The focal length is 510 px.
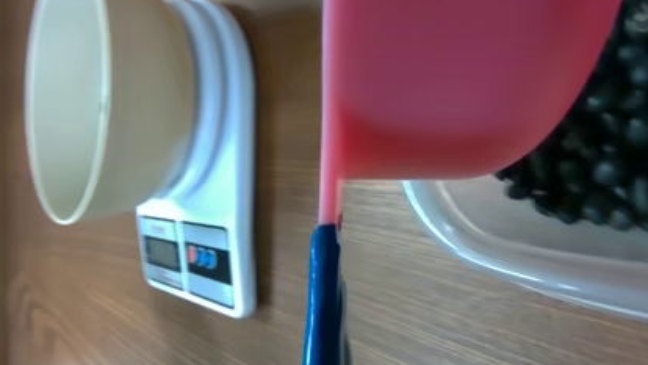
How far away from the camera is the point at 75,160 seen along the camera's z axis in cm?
38.6

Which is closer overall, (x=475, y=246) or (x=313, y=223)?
(x=475, y=246)

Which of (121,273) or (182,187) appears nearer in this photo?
(182,187)

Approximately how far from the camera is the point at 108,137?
0.881ft

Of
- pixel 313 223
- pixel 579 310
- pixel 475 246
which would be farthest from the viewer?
pixel 313 223

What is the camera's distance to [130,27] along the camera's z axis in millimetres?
276

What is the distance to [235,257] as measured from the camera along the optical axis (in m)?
0.325

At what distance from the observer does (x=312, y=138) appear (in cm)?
30.2

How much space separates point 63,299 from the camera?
0.685 metres

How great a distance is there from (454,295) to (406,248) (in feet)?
0.112

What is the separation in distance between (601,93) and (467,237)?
2.51 inches

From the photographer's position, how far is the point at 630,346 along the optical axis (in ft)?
0.571

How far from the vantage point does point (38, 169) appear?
372 mm

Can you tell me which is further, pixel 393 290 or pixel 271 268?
pixel 271 268

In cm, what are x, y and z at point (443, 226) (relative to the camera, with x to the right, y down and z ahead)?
(3.5, 1.3, 14.5)

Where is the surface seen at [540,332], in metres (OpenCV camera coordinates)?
(0.087, 0.060, 0.198)

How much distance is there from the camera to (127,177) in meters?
0.294

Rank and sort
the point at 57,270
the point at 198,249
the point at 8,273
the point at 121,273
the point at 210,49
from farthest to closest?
the point at 8,273
the point at 57,270
the point at 121,273
the point at 198,249
the point at 210,49

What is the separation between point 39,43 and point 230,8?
0.142 m

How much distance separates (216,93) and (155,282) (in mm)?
189

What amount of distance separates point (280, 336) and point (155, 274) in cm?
15.1

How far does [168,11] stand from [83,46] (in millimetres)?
111

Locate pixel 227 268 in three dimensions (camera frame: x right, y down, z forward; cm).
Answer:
(-6.3, 5.7, 33.4)
